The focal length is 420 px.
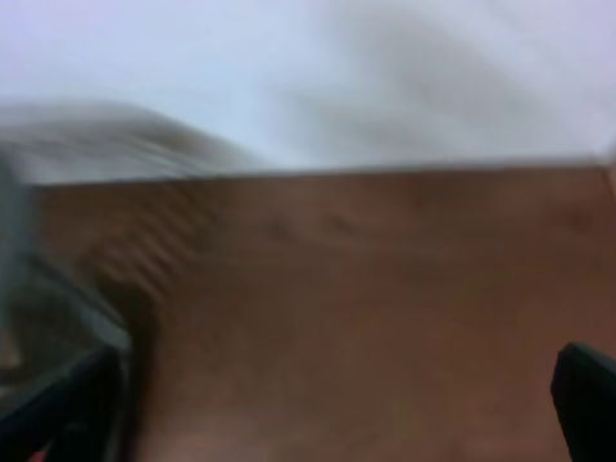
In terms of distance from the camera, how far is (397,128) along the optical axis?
49.0cm

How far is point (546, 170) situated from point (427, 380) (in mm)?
336

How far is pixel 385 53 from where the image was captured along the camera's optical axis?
15.19 inches

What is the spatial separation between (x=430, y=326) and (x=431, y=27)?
31.5 centimetres

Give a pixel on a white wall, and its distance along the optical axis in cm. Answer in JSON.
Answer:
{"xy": [313, 77], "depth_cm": 41.3}

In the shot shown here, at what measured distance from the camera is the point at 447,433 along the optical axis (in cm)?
42.9

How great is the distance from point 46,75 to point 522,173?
0.566 m

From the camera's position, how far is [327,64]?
0.398 metres

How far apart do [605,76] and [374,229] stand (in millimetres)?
304

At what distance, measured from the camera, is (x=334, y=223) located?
1.754ft

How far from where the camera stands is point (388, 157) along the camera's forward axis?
1.787 feet

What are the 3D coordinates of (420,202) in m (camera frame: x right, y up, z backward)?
(0.150, 0.038, -0.543)

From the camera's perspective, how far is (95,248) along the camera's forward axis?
0.535 meters

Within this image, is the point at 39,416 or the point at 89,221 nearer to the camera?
the point at 39,416

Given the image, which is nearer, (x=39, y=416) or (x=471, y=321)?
(x=39, y=416)

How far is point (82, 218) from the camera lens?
552mm

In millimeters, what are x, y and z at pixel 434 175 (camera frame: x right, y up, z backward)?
(174, 76, -559)

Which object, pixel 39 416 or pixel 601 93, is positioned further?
pixel 601 93
